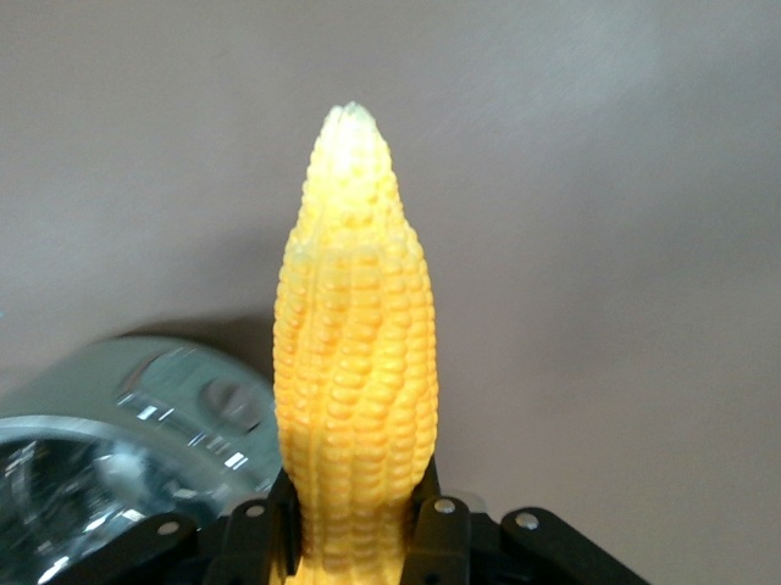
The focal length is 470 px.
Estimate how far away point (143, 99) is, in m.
0.33
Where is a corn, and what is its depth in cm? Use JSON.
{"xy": [354, 310], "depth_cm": 10.9}
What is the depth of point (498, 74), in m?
0.32
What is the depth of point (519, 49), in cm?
31.6
